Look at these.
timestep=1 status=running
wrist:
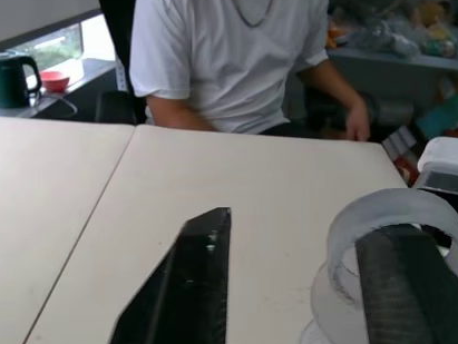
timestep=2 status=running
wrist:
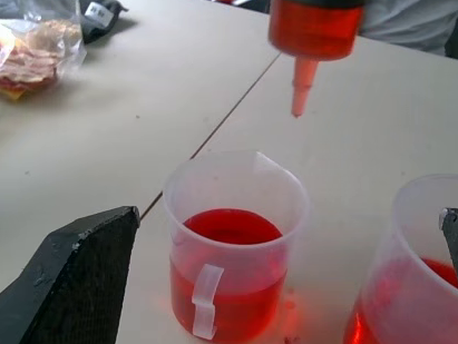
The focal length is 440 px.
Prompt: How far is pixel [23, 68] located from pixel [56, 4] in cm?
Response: 9.8 cm

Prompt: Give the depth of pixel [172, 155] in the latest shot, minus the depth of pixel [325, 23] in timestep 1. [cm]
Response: -70.3 cm

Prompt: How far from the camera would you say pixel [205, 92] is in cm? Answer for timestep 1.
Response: 99.1 cm

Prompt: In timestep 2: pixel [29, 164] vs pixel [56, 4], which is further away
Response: pixel [56, 4]

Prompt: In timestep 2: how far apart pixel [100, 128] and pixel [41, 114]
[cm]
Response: 6.0 cm

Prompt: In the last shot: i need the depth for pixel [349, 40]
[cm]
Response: 17.5 cm

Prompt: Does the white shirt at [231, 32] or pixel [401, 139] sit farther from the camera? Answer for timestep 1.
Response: pixel [401, 139]

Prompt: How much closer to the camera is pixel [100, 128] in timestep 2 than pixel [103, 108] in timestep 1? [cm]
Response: 61.3 cm

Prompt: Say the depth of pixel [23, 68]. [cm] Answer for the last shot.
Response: 43.3 cm

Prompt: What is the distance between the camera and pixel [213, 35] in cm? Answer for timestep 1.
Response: 92.8 cm

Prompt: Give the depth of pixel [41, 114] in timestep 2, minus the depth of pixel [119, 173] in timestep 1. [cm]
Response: -12.2 cm

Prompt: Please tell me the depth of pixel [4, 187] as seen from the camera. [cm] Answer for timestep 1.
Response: 50.0 cm

